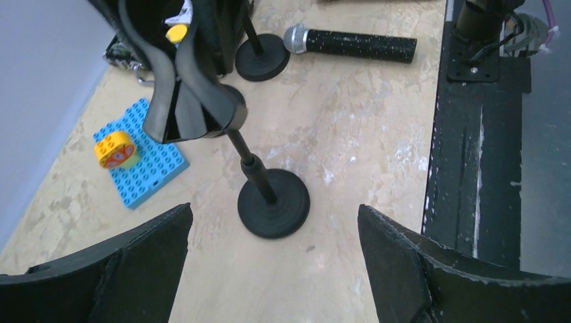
To get my fingers lined up with the microphone at (x=304, y=40), which way and how far do I move sideways?
A: 34 millimeters left B: 34 millimeters right
Answer:
B
I need the approach-axis distance from the fingertips to the microphone at (x=304, y=40).
A: 196 millimeters B: 427 millimeters C: 41 millimeters D: 90 millimeters
Answer:
B
